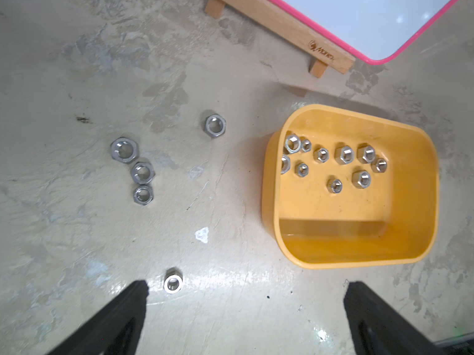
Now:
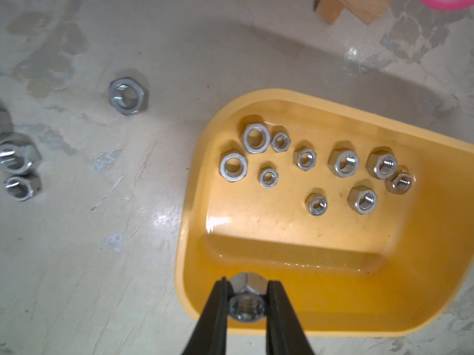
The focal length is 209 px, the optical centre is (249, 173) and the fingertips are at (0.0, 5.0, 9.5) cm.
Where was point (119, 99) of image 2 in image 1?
[211, 127]
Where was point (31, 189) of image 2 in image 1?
[151, 195]
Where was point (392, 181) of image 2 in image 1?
[375, 164]
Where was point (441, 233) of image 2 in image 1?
[414, 189]
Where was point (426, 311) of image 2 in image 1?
[425, 242]
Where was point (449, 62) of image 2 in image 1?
[383, 92]
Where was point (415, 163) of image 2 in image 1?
[384, 150]
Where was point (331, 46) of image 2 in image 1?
[320, 89]
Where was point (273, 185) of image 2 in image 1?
[305, 175]
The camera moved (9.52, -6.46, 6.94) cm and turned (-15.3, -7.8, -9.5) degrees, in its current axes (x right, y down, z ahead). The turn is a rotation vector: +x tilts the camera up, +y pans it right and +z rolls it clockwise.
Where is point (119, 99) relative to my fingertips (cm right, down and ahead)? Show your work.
Match in image 1: (211, 127)
Lens distortion: small
Corrected for the turn = (211, 127) rotated by (15.3, 7.8, 9.5) degrees = (251, 61)
Parallax in x = 251 - 119 = 132 px
Pixels from centre = 251 - 249 = 2 px
Depth = (focal length * move right - pixels from centre * move ahead) / parallax = (209 * 9.52 - 2 * 6.94) / 132 = (1989.68 - 13.88) / 132 = 1975.8 / 132 = 15.0 cm
Right of the camera ≈ -9.4 cm
Down from the camera ≈ -5.0 cm
Offset = (right, down, depth) - fingertips = (-9.4, -5.0, 15.0) - (0.0, 5.0, 9.5) = (-9.4, -10.0, 5.5) cm
Is that point where the fingertips would close? no
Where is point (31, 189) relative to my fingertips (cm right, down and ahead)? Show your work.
Match in image 1: (151, 195)
Lens distortion: small
Corrected for the turn = (151, 195) rotated by (15.3, 7.8, 9.5) degrees = (185, 126)
Parallax in x = 185 - 31 = 154 px
Pixels from centre = 185 - 249 = -64 px
Depth = (focal length * move right - pixels from centre * move ahead) / parallax = (209 * 9.52 - (-64) * 6.94) / 154 = (1989.68 - (-444.16)) / 154 = 2433.84 / 154 = 15.8 cm
Right of the camera = (x - centre x) * depth / focal length = (31 - 249) * 15.8 / 209 = -16.5 cm
Down from the camera = (y - centre y) * depth / focal length = (189 - 173) * 15.8 / 209 = 1.2 cm
Offset = (right, down, depth) - fingertips = (-16.5, 1.2, 15.8) - (0.0, 5.0, 9.5) = (-16.5, -3.8, 6.3) cm
Is that point where the fingertips would close? no
